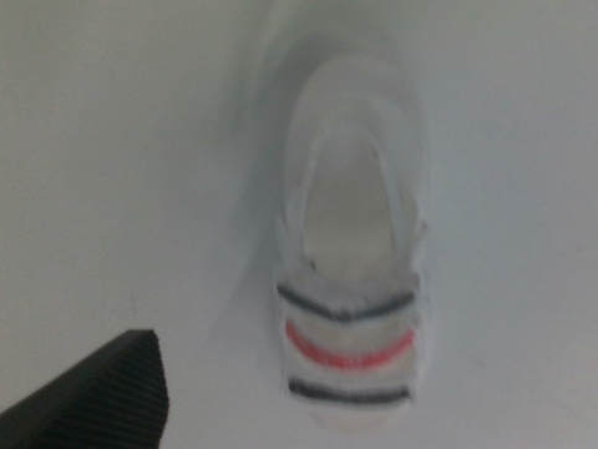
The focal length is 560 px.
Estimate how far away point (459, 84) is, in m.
0.182
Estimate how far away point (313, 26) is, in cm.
18.2
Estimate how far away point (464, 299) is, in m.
0.205
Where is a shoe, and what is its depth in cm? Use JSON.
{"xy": [353, 299], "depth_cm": 18.0}
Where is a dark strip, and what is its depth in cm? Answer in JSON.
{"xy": [314, 392], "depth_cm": 19.4}
